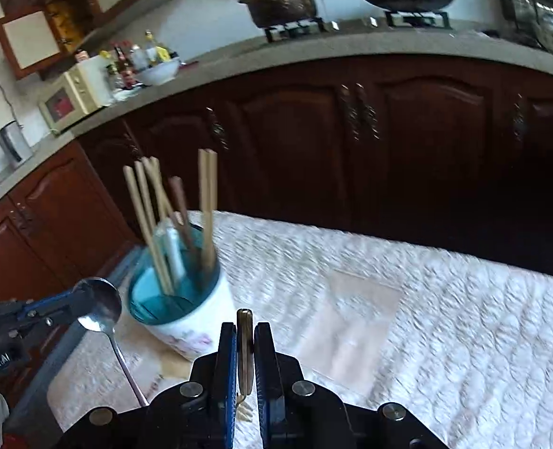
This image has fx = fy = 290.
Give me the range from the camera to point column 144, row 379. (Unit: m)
roughly 0.320 m
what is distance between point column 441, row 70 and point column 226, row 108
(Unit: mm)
roughly 578 mm
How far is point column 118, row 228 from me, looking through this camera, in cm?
roughly 134.4 cm
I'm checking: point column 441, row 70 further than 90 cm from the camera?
no
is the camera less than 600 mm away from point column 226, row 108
no
